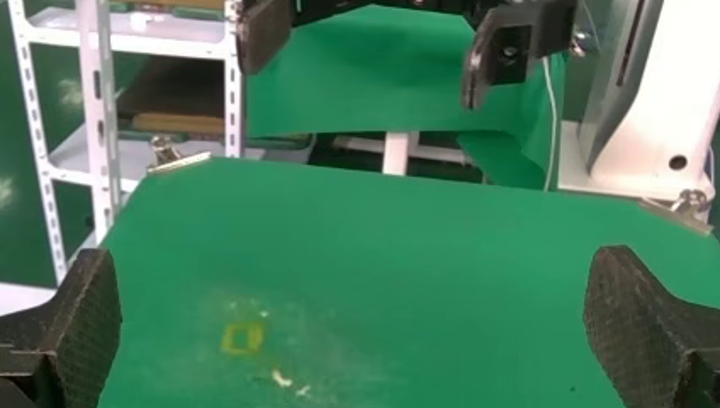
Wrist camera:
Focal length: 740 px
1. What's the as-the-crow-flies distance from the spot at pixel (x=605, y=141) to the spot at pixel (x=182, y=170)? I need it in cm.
About 157.0 cm
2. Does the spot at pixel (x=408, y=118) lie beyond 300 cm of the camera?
No
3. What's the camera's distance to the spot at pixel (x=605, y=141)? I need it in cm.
About 209.1 cm
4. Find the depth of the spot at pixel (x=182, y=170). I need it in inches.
About 30.9 in
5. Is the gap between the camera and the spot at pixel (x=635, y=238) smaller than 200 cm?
Yes
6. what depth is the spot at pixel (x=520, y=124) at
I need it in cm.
About 145.5 cm
